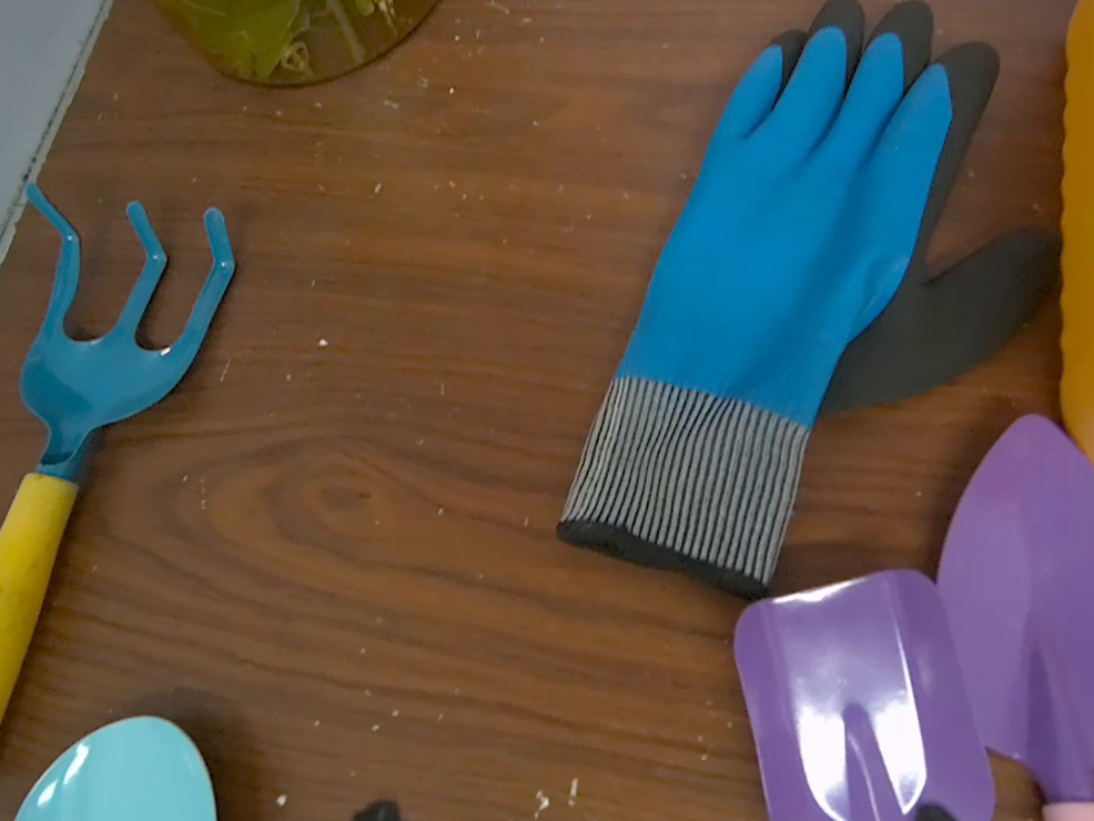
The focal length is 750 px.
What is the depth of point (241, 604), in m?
0.278
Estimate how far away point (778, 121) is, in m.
0.298
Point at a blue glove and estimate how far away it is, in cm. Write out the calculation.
Position in the image: (796, 233)
Opposite edges: (651, 563), (895, 9)
Size in pixels = √((895 − 651)² + (563 − 9)²) = 605 px
Actual size ≈ 23.2 cm
Distance = focal length × actual size ÷ size in pixels = 750 × 23.2 ÷ 605 = 28.8 cm
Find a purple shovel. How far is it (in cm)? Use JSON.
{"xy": [1047, 579], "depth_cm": 24.6}
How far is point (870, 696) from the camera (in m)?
0.229
